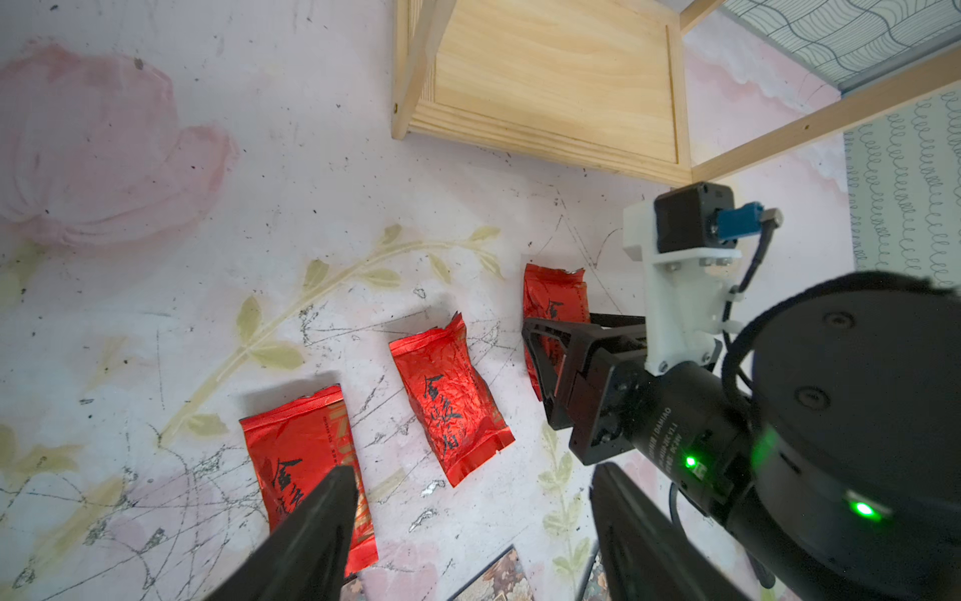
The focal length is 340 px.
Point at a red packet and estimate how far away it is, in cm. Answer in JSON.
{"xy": [448, 393], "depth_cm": 21.9}
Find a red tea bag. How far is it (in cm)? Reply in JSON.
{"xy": [555, 291], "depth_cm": 26.5}
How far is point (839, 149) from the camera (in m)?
0.530
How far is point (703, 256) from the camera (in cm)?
16.0
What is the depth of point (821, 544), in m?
0.099
